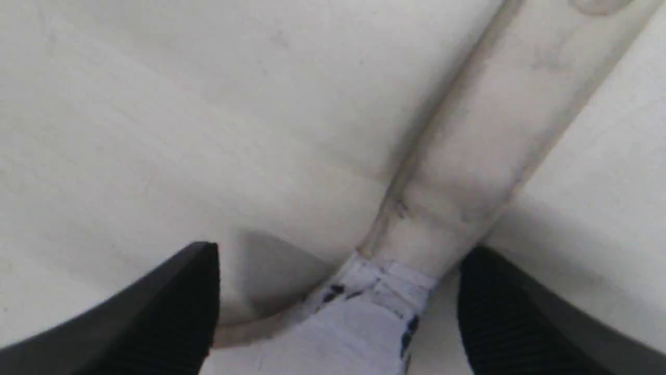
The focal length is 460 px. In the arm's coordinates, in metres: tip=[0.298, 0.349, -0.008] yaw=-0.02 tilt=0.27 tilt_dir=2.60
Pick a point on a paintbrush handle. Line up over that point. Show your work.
Paintbrush handle: pixel (468, 151)
Where the gripper would land: (342, 276)
Gap right in the picture ~ 0.028 m
Gap up in the picture ~ 0.036 m
Picture right, in the arm's axes = (cos(yaw), sin(yaw)) = (cos(-0.02), sin(-0.02)) = (1.000, -0.020)
Picture up, in the arm's axes = (-sin(yaw), cos(yaw)) = (0.020, 1.000)
Move = gap right * picture right + gap up * picture up = 0.028 * (1.000, -0.020) + 0.036 * (0.020, 1.000) = (0.029, 0.035) m
New position = tip + move = (0.298, 0.349) + (0.029, 0.035) = (0.327, 0.384) m
Length of the move = sqrt(0.029**2 + 0.035**2) = 0.045 m
Lined up to begin with (within 0.02 m)? 0.045 >= 0.02, so no
